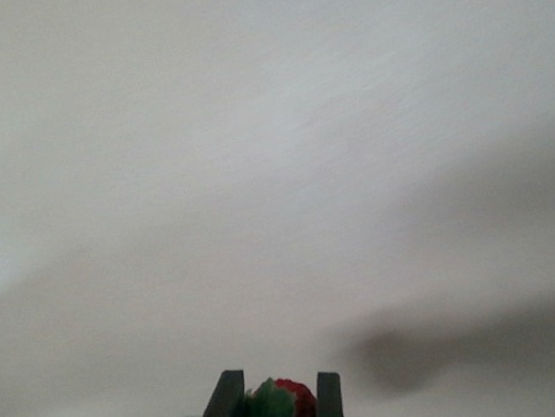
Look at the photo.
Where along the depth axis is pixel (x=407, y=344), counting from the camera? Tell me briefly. Maybe 0.206 meters.
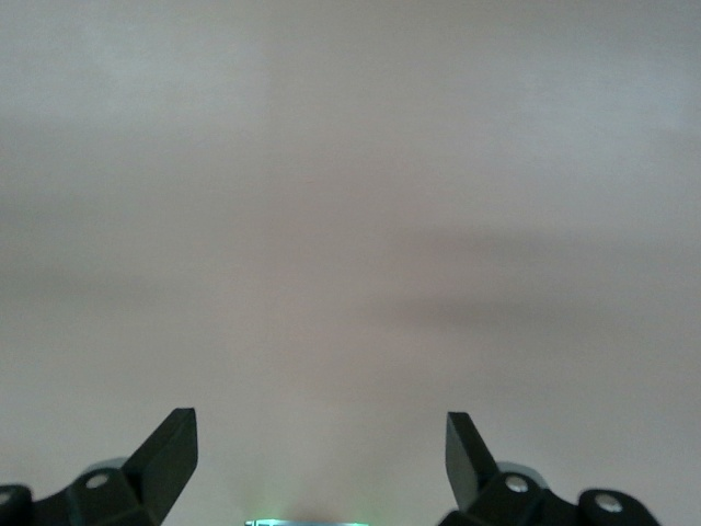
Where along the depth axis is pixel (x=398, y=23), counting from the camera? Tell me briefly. Maybe 0.467 meters.
